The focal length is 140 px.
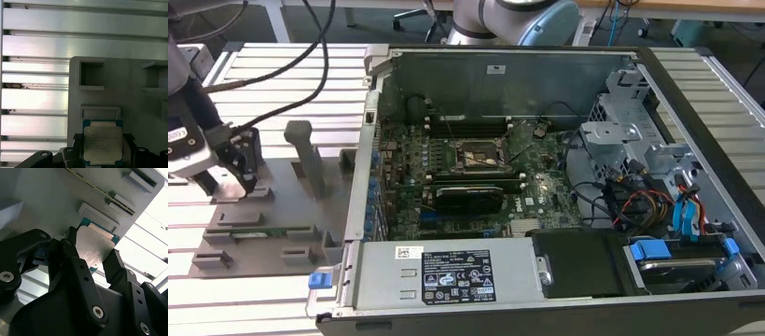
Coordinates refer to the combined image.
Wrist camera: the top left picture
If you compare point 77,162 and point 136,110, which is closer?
point 77,162

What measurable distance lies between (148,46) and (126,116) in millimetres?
111

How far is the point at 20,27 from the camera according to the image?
0.211 m

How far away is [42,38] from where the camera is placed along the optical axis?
0.688 ft

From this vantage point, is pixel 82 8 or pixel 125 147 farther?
pixel 82 8

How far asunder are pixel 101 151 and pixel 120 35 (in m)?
0.163

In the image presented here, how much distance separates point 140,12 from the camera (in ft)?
0.673

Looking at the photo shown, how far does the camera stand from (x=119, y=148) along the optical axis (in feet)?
0.465

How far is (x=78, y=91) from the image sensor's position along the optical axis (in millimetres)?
202

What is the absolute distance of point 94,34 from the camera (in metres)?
0.208

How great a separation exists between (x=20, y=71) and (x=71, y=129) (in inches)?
4.48

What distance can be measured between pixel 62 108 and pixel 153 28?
185mm

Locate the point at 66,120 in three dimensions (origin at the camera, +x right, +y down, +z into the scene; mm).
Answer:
(-25, 54, 208)

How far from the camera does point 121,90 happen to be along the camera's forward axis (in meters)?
0.200

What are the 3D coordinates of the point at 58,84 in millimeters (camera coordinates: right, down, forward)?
(-38, 0, 210)

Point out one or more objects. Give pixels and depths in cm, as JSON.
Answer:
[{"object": "cpu", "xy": [102, 143], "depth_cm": 14.2}]

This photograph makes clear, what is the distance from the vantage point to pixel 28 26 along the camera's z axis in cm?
21.1

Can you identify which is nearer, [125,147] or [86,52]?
[125,147]
